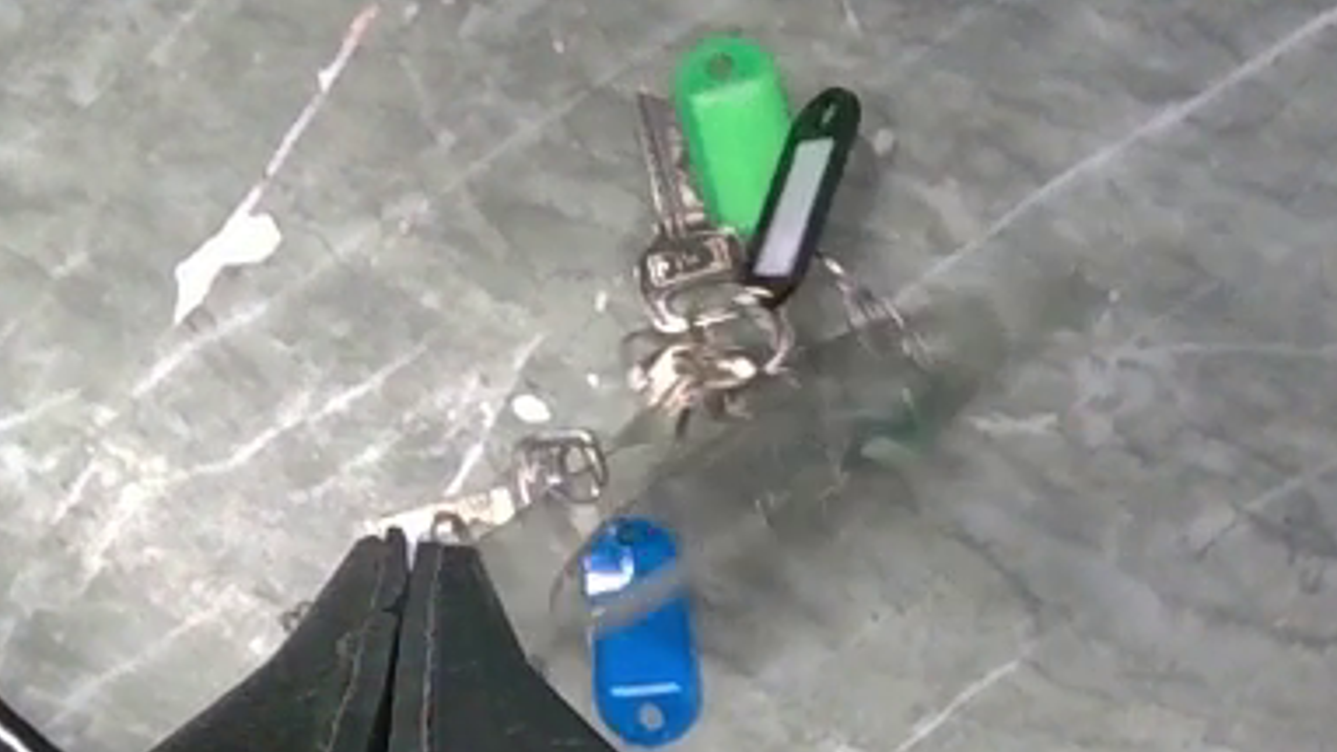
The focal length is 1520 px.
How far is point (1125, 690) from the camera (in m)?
0.303
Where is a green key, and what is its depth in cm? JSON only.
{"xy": [733, 106], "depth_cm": 32.8}
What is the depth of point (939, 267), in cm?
31.7
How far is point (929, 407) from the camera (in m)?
0.316
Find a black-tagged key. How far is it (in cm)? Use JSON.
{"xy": [827, 124], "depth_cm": 31.2}
